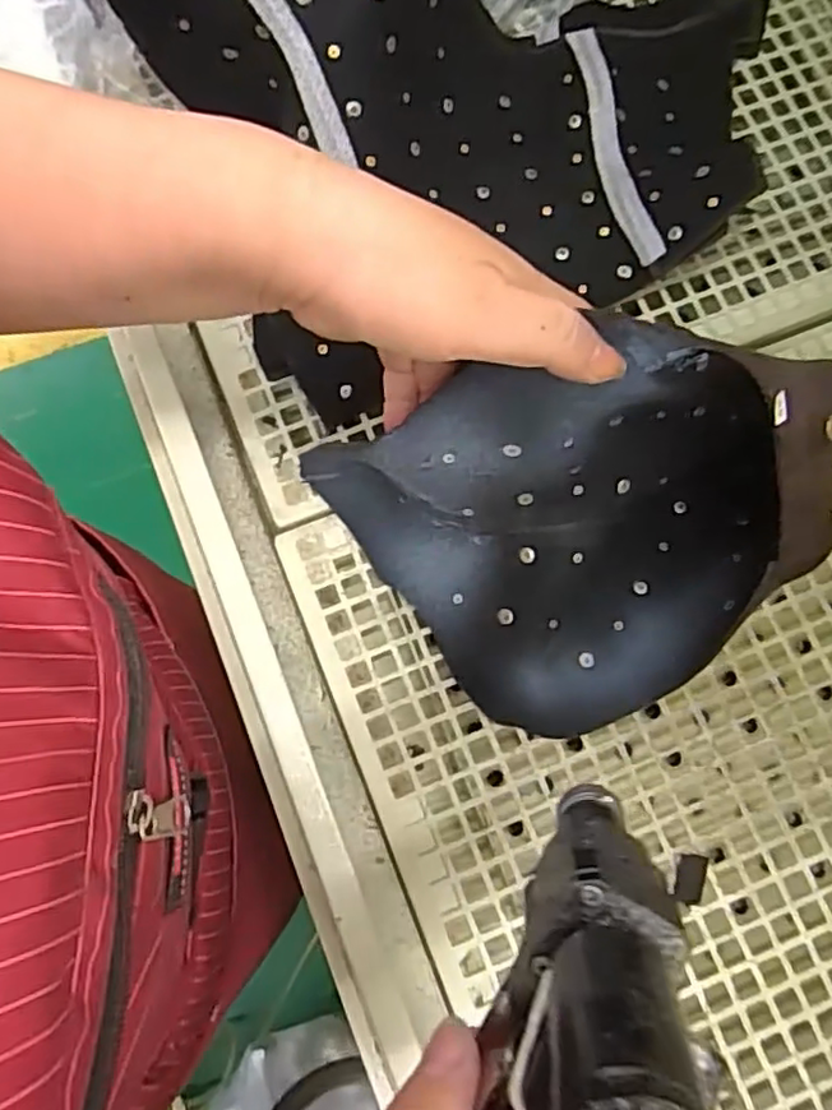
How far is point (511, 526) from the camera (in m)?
0.247
